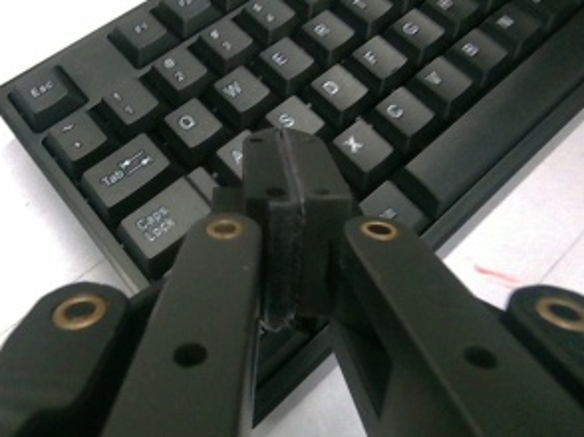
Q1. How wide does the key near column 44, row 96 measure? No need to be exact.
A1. 2cm

